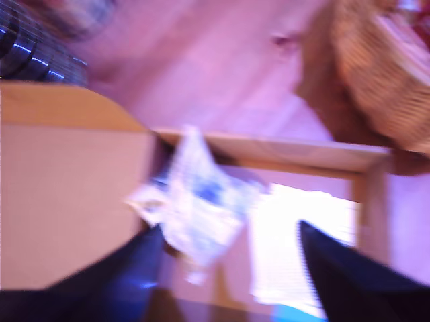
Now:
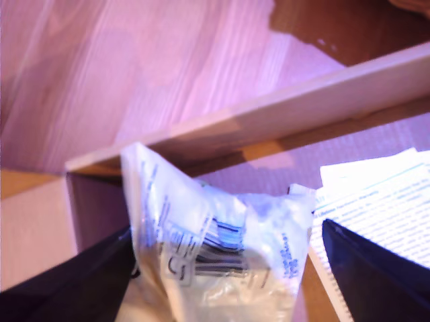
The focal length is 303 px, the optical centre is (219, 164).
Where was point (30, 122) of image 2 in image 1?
[130, 94]
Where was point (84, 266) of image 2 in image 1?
on the gripper
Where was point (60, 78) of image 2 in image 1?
[157, 76]
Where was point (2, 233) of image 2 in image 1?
[109, 147]
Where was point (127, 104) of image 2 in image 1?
[193, 106]
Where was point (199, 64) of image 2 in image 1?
[242, 100]
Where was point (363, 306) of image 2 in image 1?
on the gripper
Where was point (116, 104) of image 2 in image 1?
[186, 103]
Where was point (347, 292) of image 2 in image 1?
on the gripper
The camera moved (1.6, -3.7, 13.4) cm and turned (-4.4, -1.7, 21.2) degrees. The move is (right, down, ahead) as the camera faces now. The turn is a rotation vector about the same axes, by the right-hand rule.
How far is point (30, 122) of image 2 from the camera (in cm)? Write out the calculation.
Same point in image 1: (130, 94)
Lens distortion: small
Without the rotation = (130, 94) rotated by (4.4, 1.7, -21.2) degrees = (115, 106)
Parallax in x = 115 - 30 = 85 px
Pixels from centre = 115 - 219 = -104 px
Depth = (focal length * move right - pixels from centre * move ahead) / parallax = (303 * 1.6 - (-104) * 13.4) / 85 = (484.8 - (-1393.6)) / 85 = 1878.4 / 85 = 22.1 cm
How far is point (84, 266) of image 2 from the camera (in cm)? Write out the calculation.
Same point in image 1: it moves with the camera, so can't triangulate
Depth ≈ 9.3 cm
